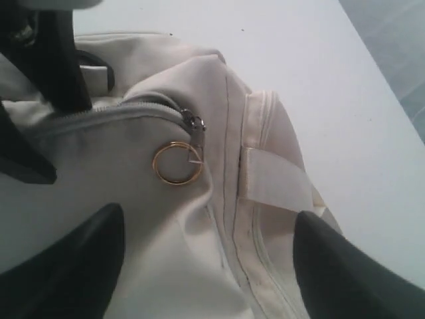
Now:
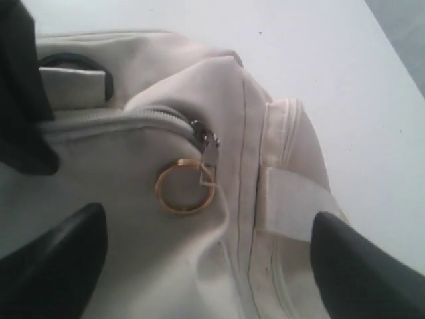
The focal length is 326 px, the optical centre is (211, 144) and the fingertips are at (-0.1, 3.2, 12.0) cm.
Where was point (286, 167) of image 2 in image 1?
[264, 148]
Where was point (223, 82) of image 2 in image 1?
[208, 76]
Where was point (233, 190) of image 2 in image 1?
[218, 166]
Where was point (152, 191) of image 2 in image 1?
[149, 168]
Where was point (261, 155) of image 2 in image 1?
[243, 138]
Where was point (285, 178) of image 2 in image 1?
[264, 157]
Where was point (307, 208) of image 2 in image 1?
[283, 182]
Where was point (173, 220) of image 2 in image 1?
[167, 190]
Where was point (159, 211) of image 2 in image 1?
[155, 183]
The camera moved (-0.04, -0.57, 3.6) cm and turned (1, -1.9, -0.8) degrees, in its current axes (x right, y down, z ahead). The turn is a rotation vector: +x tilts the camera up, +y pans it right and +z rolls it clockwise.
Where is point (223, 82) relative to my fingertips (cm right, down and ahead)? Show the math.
Same point in image 1: (208, 76)
Lens distortion: small
Corrected for the turn = (208, 76) rotated by (-1, 1.9, 0.8) degrees = (220, 82)
Parallax in x = 220 - 223 = -3 px, too small to triangulate
Depth ≈ 18.9 cm
Right of the camera = (x - centre x) * depth / focal length = (223 - 211) * 18.9 / 326 = 0.7 cm
Down from the camera = (y - centre y) * depth / focal length = (82 - 144) * 18.9 / 326 = -3.6 cm
Offset = (right, down, depth) - fingertips = (0.7, -3.6, 18.9) - (-0.1, 3.2, 12.0) = (0.8, -6.8, 6.9) cm
Would closing now pinch that exact spot? no
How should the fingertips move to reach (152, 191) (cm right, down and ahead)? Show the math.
Same point in image 1: (149, 168)
Lens distortion: small
Corrected for the turn = (149, 168) rotated by (-1, 1.9, 0.8) degrees = (160, 173)
Parallax in y = 173 - 191 = -18 px
Pixels from centre = 173 - 144 = 29 px
Depth = (focal length * move down - pixels from centre * move ahead) / parallax = (326 * (-0.57) - 29 * 3.6) / (-18) = (-185.82 - 104.4) / (-18) = -290.22 / (-18) = 16.1 cm
Right of the camera = (x - centre x) * depth / focal length = (152 - 211) * 16.1 / 326 = -2.9 cm
Down from the camera = (y - centre y) * depth / focal length = (191 - 144) * 16.1 / 326 = 2.3 cm
Offset = (right, down, depth) - fingertips = (-2.9, 2.3, 16.1) - (-0.1, 3.2, 12.0) = (-2.8, -0.9, 4.1) cm
Would closing now pinch that exact spot? no
